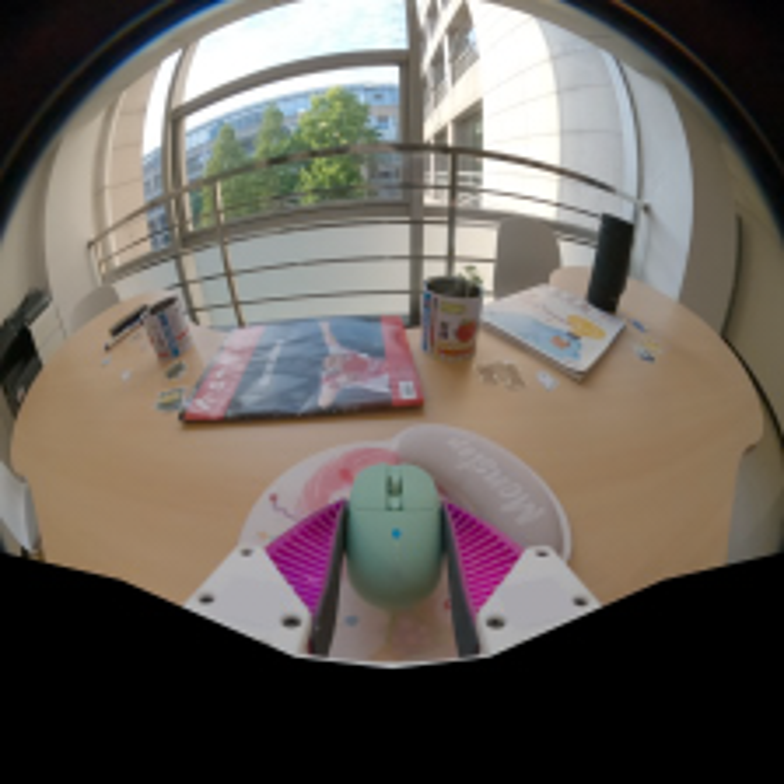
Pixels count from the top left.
Input: Depth-wise, which is further back, the cup near (449, 306) or the mouse?
Output: The cup.
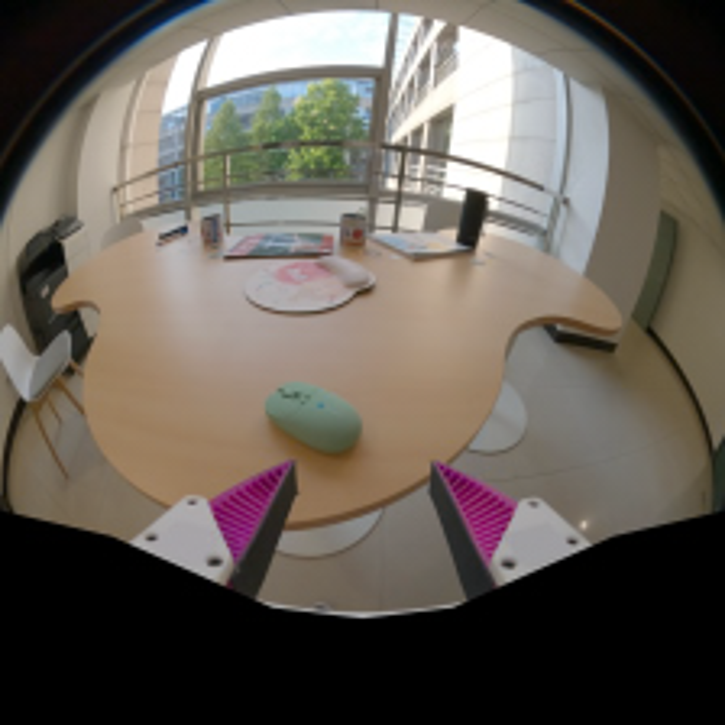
Input: Depth-wise, which is further back, the mouse near (318, 419) or the book near (257, 244)?
Output: The book.
